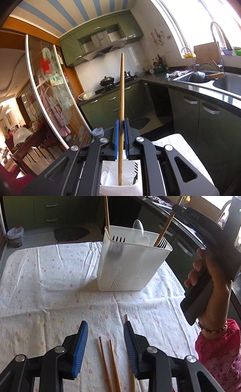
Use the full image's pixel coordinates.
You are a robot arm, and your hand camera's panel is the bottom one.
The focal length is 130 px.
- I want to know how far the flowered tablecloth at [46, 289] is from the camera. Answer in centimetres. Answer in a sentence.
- The flowered tablecloth at [46, 289] appears at a camera distance of 29.9 centimetres.
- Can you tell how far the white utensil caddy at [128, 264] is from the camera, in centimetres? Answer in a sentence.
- The image puts the white utensil caddy at [128, 264] at a depth of 27.6 centimetres.
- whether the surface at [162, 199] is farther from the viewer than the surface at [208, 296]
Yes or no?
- Yes.
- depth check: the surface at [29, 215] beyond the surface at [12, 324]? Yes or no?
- Yes.
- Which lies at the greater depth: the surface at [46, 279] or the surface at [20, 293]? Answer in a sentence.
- When the surface at [46, 279] and the surface at [20, 293] are compared by camera distance, the farther is the surface at [46, 279].
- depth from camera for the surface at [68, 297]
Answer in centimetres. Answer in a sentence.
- The surface at [68, 297] appears at a camera distance of 30.7 centimetres.
